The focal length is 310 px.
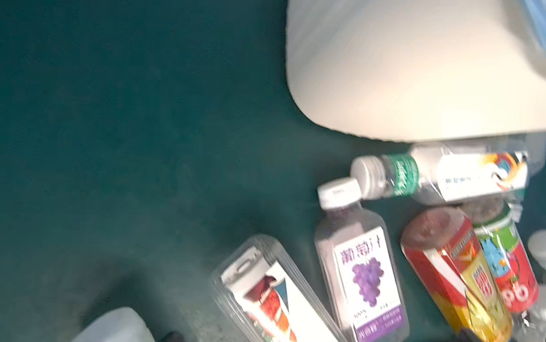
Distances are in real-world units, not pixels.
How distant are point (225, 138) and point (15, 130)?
0.142 metres

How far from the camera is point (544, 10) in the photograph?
78mm

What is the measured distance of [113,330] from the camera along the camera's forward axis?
0.226 metres

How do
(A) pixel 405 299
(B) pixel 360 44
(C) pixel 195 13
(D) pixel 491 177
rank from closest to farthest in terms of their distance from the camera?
(B) pixel 360 44 → (C) pixel 195 13 → (D) pixel 491 177 → (A) pixel 405 299

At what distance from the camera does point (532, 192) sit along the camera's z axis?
1.347ft

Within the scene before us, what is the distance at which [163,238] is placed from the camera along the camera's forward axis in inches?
10.73

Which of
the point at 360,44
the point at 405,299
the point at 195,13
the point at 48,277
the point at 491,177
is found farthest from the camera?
the point at 405,299

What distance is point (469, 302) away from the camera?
0.983ft

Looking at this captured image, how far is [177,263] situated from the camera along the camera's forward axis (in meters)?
0.275

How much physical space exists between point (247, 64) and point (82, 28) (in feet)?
0.411

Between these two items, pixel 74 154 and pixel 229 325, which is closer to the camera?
pixel 74 154

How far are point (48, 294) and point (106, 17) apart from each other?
19.5 centimetres

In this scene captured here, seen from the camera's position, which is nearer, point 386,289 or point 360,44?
point 360,44

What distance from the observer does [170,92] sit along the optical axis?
0.895ft

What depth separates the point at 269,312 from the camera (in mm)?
236

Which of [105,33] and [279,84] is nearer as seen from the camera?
[105,33]

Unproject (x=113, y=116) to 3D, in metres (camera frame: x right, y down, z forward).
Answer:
(-0.121, -0.041, 0.262)

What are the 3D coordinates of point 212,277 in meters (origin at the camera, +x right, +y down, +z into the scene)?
(-0.049, 0.084, 0.284)

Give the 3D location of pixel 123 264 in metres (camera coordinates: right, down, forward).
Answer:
(-0.112, 0.066, 0.265)

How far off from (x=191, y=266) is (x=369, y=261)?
156 millimetres

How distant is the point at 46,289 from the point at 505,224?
1.387 ft

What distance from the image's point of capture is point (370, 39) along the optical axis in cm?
16.5

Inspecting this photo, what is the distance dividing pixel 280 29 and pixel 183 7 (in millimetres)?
87
